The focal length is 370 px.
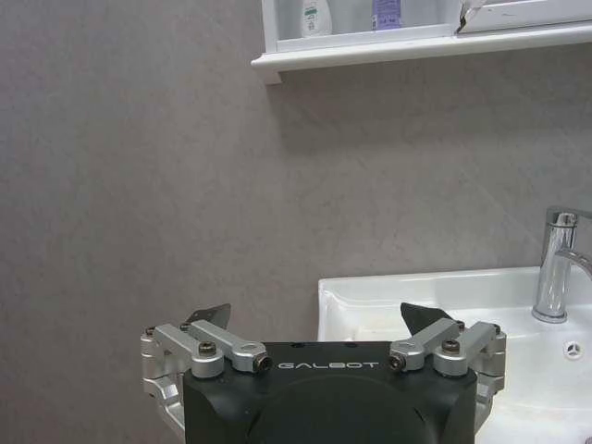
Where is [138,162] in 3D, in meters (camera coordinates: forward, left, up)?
(0.684, 0.301, 0.123)

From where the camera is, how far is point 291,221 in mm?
690

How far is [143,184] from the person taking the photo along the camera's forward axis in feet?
2.27

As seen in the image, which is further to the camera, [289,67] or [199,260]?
[199,260]

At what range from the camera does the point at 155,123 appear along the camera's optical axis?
2.189 ft

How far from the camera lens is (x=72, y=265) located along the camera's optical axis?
73.4cm

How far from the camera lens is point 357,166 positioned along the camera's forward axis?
0.66 metres

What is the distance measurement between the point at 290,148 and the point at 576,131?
499 millimetres

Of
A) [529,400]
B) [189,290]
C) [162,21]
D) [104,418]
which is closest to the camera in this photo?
[529,400]

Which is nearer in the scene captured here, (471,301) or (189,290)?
(471,301)

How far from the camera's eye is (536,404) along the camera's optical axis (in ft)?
1.85

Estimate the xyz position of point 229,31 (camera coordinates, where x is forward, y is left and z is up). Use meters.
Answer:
(0.626, 0.117, 0.340)

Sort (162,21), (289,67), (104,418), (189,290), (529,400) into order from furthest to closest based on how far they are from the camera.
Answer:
(104,418) → (189,290) → (162,21) → (529,400) → (289,67)

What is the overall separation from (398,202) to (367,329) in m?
0.24

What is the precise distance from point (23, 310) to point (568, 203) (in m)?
1.09

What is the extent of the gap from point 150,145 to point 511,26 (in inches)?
24.05

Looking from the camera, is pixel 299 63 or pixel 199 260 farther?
pixel 199 260

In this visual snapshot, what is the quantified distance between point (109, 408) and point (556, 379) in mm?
871

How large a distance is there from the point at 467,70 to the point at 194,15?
47.9 cm

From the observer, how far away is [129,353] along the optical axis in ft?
2.52

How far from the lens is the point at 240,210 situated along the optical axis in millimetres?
692

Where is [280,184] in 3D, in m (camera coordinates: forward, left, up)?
(0.676, 0.031, 0.080)

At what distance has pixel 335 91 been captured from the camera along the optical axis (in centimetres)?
63.6
